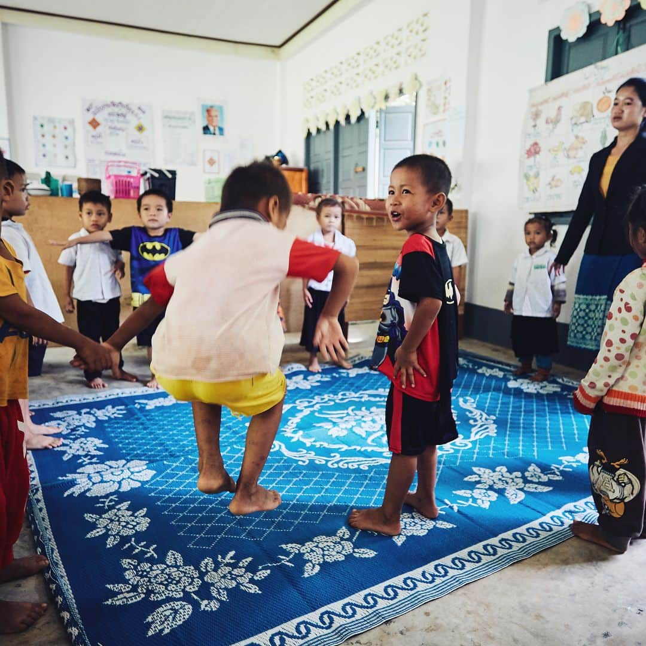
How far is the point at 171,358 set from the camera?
45.2 inches

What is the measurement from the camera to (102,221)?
10.1 feet

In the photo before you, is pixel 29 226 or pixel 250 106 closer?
pixel 29 226

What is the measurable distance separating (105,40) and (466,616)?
795cm

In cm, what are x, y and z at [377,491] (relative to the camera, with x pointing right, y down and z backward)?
(19, 59, -182)

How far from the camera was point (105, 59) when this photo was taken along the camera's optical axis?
700 cm

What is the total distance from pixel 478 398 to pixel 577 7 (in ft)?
9.29

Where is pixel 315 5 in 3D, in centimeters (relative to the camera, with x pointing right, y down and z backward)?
(-9, -382, -631)

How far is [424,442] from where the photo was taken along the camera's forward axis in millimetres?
1466

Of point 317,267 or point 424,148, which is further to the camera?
point 424,148

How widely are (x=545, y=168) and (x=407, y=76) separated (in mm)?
2059

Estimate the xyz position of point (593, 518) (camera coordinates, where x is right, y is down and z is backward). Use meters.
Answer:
(0.86, 0.62, -1.67)

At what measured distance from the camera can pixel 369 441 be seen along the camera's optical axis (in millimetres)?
2299

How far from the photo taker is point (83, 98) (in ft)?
22.8

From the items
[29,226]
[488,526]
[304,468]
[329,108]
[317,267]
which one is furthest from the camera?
[329,108]

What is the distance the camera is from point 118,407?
271 centimetres

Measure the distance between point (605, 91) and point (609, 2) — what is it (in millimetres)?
548

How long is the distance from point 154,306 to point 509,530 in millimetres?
1219

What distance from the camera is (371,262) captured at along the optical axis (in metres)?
4.17

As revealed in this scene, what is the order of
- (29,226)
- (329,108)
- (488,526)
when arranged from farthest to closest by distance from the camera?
(329,108), (29,226), (488,526)

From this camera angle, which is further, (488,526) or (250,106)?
(250,106)

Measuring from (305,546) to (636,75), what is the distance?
3.45 metres

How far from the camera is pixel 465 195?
4.69 meters
